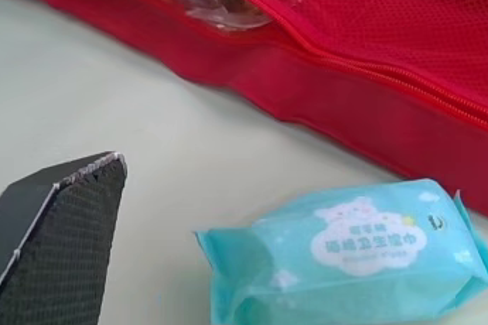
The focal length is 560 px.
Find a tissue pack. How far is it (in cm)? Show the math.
Location: (379, 253)
Endpoints: (212, 276), (481, 241)
Apparent size = √((481 − 212)² + (276 − 241)²) = 271 px
Physical size ≈ 10.0 cm
Depth = focal length × physical size / apparent size = 560 × 10.0 / 271 = 20.7 cm
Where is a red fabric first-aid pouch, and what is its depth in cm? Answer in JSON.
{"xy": [426, 61], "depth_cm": 26.9}
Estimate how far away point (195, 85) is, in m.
0.283
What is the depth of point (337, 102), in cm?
25.3
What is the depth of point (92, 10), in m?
0.316
